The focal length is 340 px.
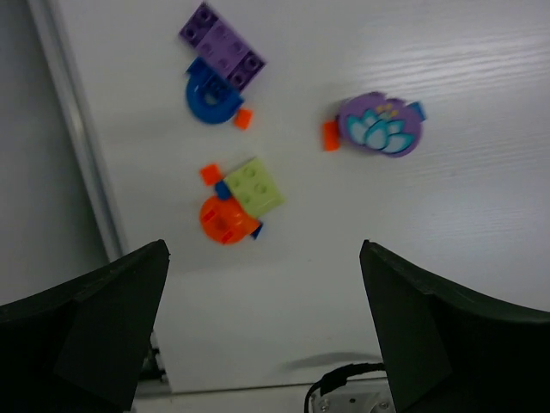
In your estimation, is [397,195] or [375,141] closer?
[375,141]

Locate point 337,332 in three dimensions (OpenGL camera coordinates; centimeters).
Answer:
(5.9, -12.6, -33.8)

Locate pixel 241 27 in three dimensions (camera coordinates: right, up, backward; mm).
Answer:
(-29, 140, -262)

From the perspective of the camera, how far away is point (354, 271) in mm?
317

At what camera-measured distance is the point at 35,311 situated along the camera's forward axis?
2.89 inches

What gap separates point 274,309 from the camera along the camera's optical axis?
334 millimetres

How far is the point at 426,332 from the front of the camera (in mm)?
84

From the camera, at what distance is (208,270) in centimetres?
32.5

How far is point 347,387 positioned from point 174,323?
0.19 meters

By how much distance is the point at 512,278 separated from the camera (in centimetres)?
31.0

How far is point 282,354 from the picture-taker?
34.9 cm

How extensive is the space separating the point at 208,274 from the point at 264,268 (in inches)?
2.17

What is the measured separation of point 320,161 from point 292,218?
0.186 ft

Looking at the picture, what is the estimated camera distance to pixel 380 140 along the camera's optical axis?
25.0 cm

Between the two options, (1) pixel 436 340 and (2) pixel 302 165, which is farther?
(2) pixel 302 165

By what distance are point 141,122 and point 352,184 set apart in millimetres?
190

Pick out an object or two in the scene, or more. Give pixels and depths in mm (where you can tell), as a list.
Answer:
- yellow-green brick [256, 184]: 278 mm
- purple brick [222, 47]: 249 mm
- table [447, 233]: 301 mm
- flower disc [378, 125]: 247 mm
- blue ring [210, 96]

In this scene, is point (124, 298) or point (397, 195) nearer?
point (124, 298)
